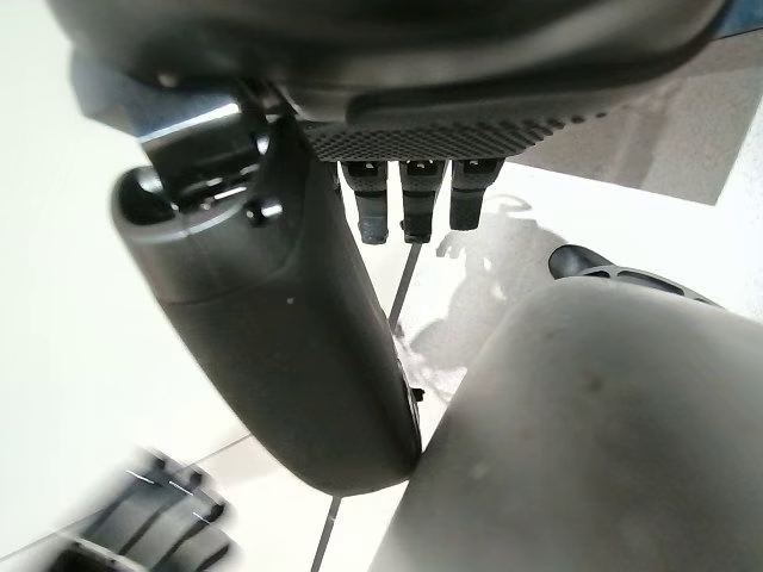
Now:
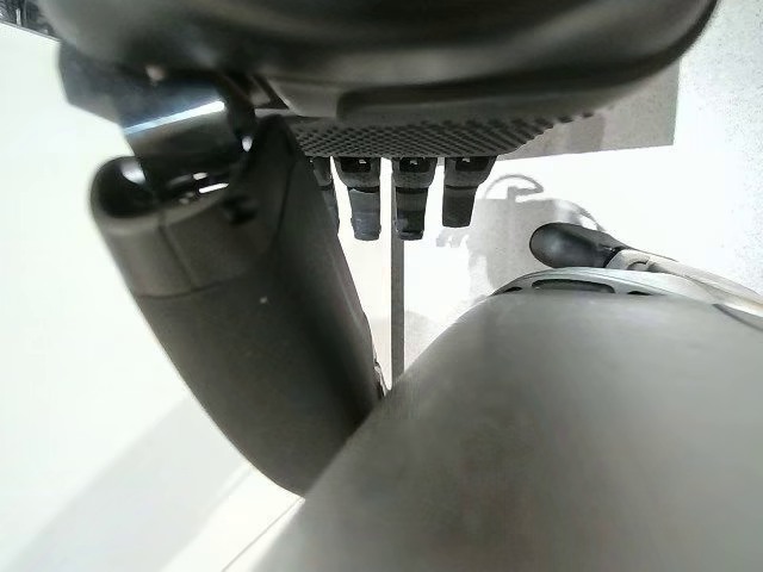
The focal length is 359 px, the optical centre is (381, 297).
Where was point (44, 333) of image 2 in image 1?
hidden
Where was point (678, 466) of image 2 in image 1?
out of view
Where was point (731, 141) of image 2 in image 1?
out of view
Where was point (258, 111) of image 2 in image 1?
on the gripper
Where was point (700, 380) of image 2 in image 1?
out of view
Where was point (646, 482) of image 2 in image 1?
out of view
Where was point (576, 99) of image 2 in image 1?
on the gripper
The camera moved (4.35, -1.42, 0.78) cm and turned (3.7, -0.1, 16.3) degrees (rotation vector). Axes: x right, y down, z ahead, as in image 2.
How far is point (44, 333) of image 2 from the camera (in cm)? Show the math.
In image 1: hidden, so can't triangulate
Estimated depth ≈ 20.8 cm
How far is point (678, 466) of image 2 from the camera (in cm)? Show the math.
In image 1: out of view, so can't triangulate
Estimated depth ≈ 6.4 cm
